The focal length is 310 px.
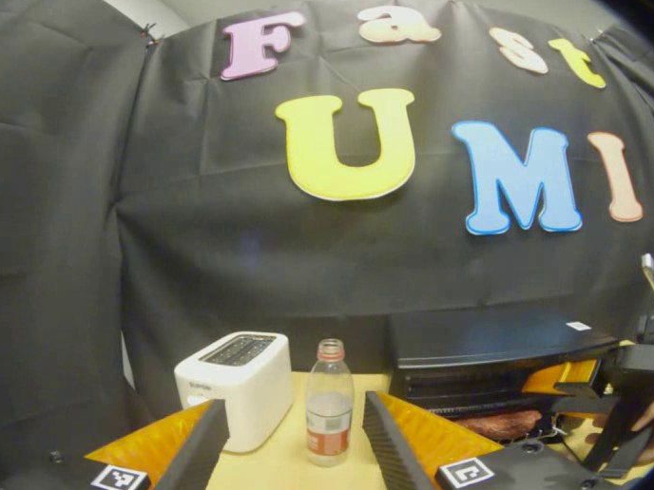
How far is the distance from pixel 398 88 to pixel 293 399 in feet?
2.923

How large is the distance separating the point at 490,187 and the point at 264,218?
560 mm

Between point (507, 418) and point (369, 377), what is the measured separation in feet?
1.391

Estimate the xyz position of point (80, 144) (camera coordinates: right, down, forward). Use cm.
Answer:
(-64.4, -33.0, 57.7)

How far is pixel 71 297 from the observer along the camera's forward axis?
51.7cm

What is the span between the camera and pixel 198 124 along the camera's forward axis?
764 mm

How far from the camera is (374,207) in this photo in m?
0.691

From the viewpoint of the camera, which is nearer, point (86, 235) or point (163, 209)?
point (86, 235)

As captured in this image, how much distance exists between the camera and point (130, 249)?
71.3cm

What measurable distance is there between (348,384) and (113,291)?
671mm

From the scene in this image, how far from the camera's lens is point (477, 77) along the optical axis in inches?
25.62

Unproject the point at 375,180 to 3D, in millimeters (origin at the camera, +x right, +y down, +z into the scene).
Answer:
(113, -169, 687)

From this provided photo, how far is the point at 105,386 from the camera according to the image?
0.552m

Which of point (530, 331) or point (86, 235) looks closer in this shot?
point (530, 331)

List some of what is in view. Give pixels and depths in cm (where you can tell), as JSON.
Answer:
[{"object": "oven", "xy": [485, 354], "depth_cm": 33.2}, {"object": "white toaster", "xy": [236, 385], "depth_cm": 35.8}, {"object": "clear bottle", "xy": [328, 404]}, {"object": "meat", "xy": [499, 424], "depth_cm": 30.6}]

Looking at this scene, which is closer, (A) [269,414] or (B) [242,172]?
(A) [269,414]

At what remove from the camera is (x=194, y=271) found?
72.9 cm

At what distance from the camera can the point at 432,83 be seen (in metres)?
0.678
